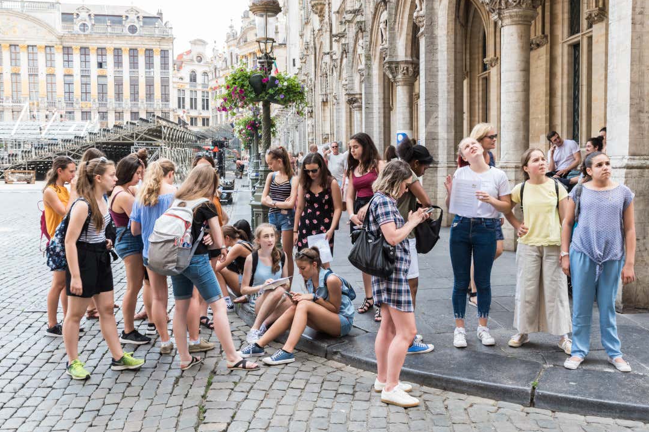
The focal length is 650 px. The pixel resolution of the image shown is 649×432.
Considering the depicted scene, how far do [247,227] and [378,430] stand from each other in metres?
3.82

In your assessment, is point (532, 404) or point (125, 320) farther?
point (125, 320)

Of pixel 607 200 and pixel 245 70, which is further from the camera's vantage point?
pixel 245 70

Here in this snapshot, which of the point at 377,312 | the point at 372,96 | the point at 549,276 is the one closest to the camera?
the point at 549,276

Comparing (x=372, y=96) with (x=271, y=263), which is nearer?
(x=271, y=263)

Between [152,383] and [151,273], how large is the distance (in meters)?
0.99

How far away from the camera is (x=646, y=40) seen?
6.20m

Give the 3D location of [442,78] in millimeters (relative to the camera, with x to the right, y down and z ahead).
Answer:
(2390, -2788, 13096)

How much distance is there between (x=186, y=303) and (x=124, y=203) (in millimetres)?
1223

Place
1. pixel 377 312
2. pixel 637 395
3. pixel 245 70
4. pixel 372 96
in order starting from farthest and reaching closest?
pixel 372 96 > pixel 245 70 > pixel 377 312 > pixel 637 395

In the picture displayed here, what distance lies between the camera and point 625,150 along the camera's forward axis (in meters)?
6.30

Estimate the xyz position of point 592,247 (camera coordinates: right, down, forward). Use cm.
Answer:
(206, 24, 496)

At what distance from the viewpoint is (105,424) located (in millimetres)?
4327

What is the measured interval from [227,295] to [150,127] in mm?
36778

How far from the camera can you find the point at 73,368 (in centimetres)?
521

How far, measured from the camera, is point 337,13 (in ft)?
94.2

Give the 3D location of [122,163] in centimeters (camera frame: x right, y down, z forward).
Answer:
(-182, -47, 584)

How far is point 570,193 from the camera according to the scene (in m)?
5.23

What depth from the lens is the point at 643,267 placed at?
634 cm

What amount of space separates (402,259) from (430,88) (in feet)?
30.7

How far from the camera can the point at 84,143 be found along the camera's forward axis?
43.5 meters

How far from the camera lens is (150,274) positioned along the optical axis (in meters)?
5.61

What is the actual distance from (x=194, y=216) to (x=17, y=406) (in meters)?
1.84
